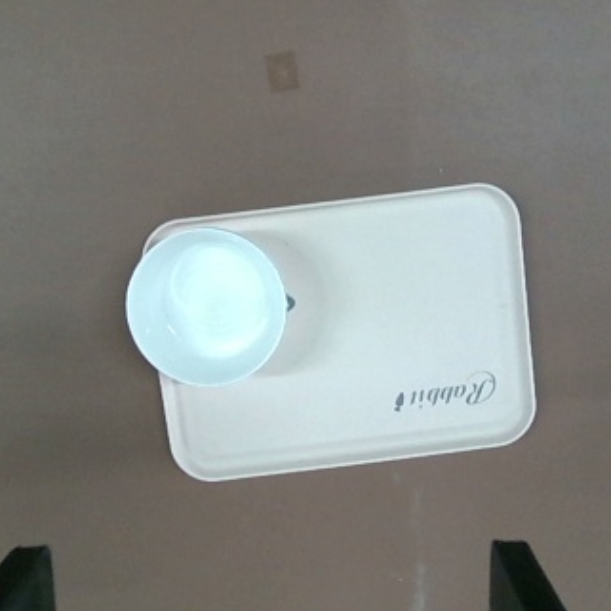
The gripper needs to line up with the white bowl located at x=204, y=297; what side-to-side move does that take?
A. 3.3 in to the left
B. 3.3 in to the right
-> A.
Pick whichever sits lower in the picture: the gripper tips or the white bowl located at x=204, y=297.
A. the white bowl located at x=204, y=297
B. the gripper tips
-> B.
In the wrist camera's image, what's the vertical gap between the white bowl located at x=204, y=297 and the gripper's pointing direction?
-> 0.4 in up
